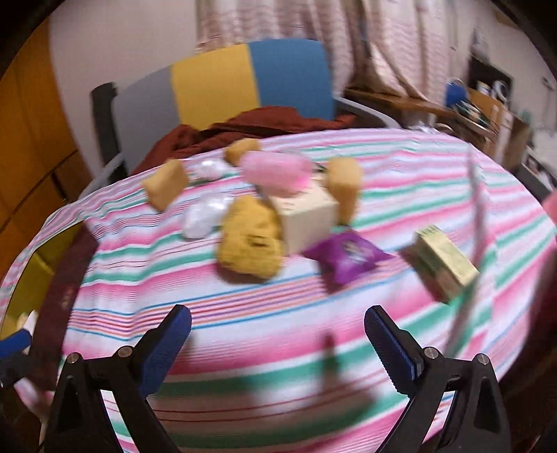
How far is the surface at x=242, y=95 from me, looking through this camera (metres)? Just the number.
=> 0.79
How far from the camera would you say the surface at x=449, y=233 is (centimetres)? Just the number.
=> 20
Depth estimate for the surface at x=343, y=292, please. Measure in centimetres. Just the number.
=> 17
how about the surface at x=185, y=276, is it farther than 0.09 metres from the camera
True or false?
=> true
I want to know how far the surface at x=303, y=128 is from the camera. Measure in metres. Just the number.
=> 0.54
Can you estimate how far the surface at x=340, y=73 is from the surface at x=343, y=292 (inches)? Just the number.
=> 49
